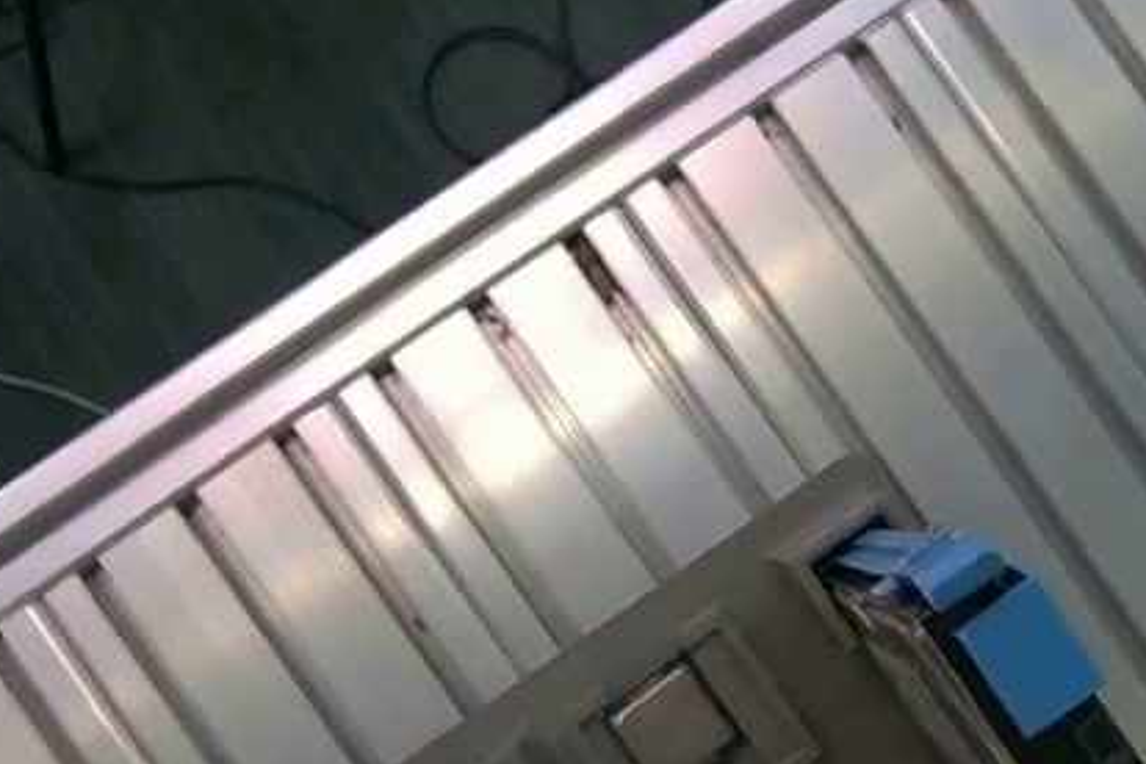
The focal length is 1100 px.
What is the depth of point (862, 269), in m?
0.39
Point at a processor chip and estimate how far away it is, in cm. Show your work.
Location: (671, 734)
Edges: (635, 757), (713, 700)
Size in pixels = √((713 - 635)² + (757 - 700)²) = 97 px
Physical size ≈ 3.1 cm
Depth = focal length × physical size / size in pixels = 1100 × 3.1 / 97 = 35.2 cm
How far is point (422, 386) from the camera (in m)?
0.38
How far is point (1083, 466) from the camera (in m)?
0.38
